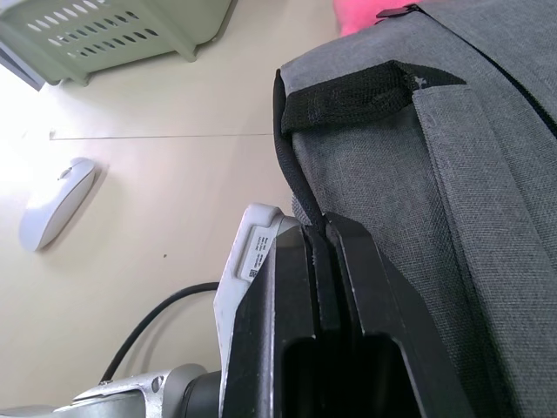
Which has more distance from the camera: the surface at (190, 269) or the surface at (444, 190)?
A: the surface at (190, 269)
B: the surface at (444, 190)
A
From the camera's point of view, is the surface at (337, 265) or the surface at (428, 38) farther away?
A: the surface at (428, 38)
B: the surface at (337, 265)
A
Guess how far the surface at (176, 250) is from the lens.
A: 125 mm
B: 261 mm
B
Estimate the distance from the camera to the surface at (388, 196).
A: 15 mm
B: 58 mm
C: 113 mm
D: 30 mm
C
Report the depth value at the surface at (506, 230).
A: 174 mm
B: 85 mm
B
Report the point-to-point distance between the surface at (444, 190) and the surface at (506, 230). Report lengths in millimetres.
19 mm
